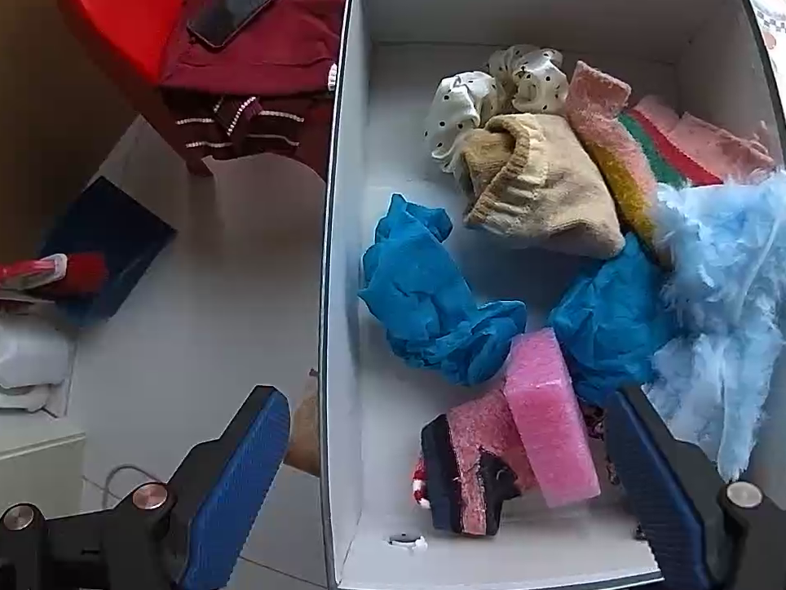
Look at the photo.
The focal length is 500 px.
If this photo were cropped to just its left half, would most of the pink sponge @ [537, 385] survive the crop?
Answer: no
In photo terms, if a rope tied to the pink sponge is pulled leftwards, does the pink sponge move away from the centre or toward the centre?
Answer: toward the centre
